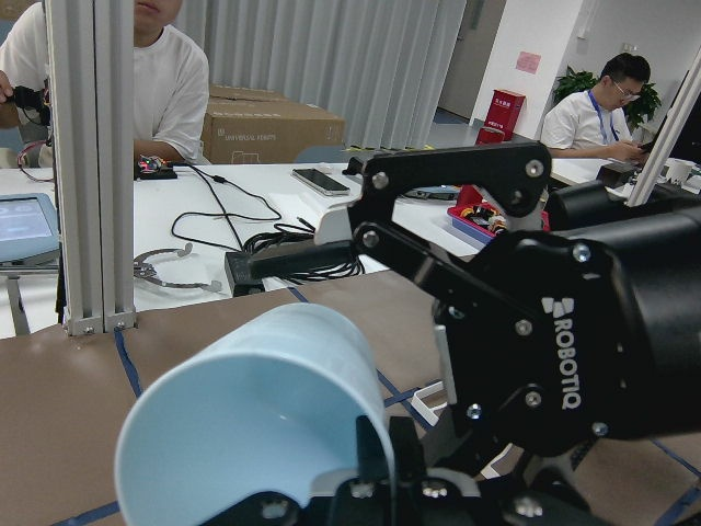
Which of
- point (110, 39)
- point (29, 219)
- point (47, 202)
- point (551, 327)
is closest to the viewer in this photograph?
point (551, 327)

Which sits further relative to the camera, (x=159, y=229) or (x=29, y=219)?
(x=159, y=229)

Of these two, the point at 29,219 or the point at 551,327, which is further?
the point at 29,219

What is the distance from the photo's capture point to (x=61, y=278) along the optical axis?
51.9 cm

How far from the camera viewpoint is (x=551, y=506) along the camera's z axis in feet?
0.345

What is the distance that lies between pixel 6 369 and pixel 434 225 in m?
0.941

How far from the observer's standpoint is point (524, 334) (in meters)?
0.166

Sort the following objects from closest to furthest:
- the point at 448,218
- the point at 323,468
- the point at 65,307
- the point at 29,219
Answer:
the point at 323,468
the point at 65,307
the point at 29,219
the point at 448,218

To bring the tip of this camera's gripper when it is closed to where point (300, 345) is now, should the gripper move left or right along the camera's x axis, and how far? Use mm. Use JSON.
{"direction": "left", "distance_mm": 30}

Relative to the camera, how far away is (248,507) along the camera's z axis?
0.105 m

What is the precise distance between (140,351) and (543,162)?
48.5cm

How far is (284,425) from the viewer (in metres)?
0.207

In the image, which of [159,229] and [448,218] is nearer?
[159,229]

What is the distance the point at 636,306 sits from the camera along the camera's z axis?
0.149 metres

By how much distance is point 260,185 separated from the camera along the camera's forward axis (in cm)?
123.8

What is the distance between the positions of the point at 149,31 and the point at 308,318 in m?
1.393

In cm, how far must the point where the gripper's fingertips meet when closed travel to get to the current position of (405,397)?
41.1

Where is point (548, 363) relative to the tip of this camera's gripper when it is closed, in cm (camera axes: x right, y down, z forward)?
(5.2, -2.5, 0.7)

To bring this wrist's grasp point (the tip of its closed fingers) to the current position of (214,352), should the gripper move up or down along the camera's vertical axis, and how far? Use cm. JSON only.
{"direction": "up", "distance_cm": 3.0}

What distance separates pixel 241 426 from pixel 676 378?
0.150 meters

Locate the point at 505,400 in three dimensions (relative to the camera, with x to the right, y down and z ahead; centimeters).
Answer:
(5.2, 4.6, 17.4)

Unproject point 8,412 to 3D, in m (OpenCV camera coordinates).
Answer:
(-0.298, 0.128, 0.437)

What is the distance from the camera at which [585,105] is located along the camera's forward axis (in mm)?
2499

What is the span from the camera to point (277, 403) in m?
0.208

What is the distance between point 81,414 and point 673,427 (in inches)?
18.09

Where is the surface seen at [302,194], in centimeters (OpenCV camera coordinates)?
(-12.3, -17.3, 124.2)

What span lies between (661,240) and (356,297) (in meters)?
0.576
